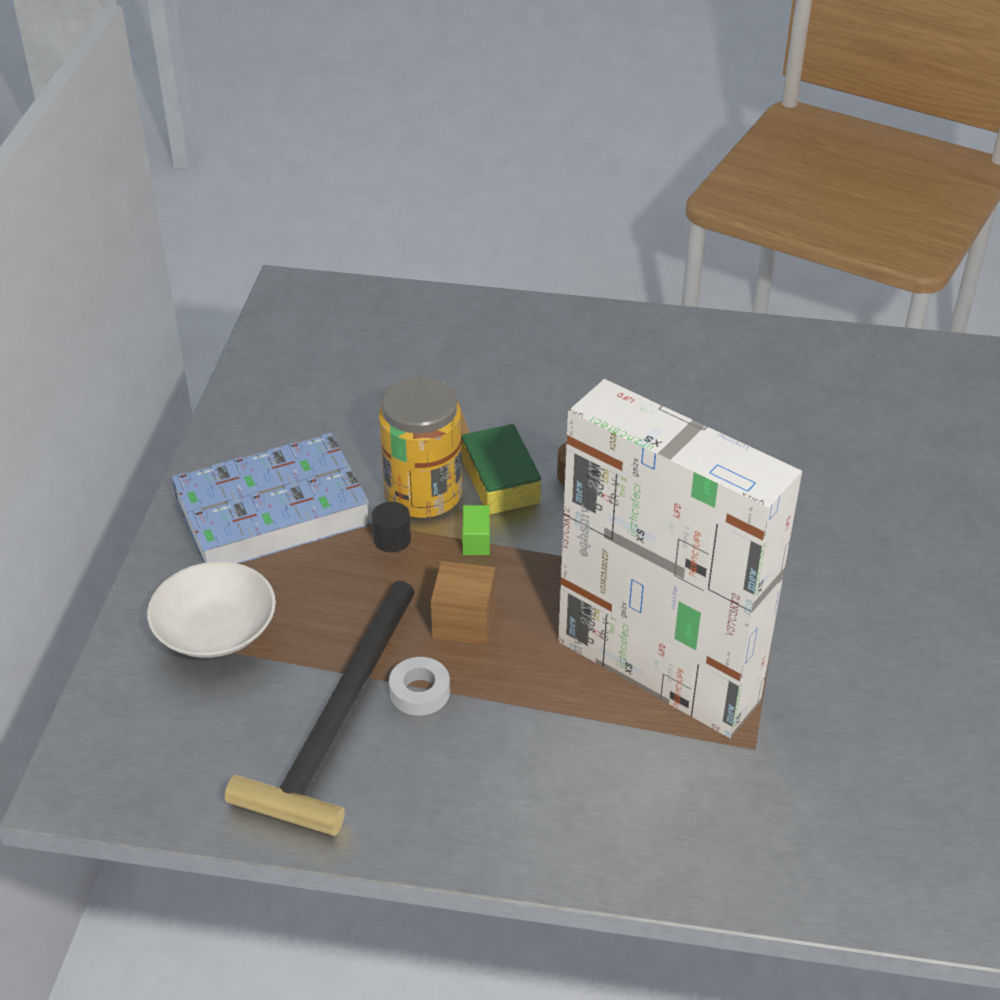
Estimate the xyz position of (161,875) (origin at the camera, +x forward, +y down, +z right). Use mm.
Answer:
(2177, 517, -466)

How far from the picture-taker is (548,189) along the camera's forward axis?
3.44 metres

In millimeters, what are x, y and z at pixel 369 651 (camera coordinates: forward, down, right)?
(1597, 153, -132)

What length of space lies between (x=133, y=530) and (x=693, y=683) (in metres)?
0.94

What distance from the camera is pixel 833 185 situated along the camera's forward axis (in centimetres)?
260.6

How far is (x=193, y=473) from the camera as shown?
1.78 m

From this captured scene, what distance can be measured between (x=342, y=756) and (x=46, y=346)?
2.044 ft

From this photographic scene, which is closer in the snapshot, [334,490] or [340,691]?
[340,691]

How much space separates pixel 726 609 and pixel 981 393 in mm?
667

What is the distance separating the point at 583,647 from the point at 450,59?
2.57 meters

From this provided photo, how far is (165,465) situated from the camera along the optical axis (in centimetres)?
226.2

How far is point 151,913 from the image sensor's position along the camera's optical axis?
2133 mm

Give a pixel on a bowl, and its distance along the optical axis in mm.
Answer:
(211, 609), 1666 mm

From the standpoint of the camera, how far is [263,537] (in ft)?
5.62

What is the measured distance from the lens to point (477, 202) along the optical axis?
11.165 feet

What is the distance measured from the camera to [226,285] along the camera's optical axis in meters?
3.18

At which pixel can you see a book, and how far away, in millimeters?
[271,501], 1743 millimeters

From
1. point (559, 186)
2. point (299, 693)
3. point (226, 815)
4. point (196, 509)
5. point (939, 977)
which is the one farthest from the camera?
point (559, 186)

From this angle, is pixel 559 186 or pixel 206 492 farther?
pixel 559 186
